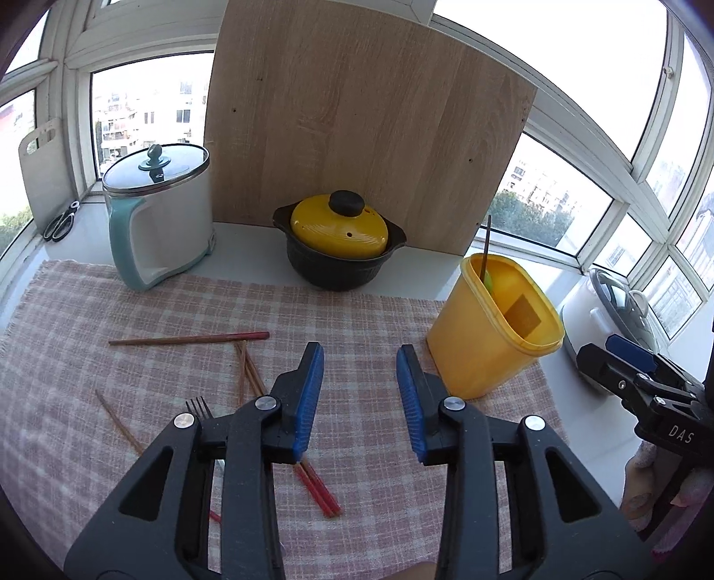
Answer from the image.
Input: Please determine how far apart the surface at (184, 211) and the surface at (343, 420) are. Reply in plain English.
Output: approx 31.6 centimetres
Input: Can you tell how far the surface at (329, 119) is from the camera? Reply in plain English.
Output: Depth: 37.0 centimetres.
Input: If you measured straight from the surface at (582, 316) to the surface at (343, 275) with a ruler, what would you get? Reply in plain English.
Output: Somewhere around 46.0 centimetres.
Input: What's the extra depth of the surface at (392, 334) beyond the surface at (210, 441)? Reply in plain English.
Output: About 31.0 centimetres.
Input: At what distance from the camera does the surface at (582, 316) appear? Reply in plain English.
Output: 39.9 centimetres from the camera.
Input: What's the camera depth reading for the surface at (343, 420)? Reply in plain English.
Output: It's roughly 27.0 centimetres from the lens.
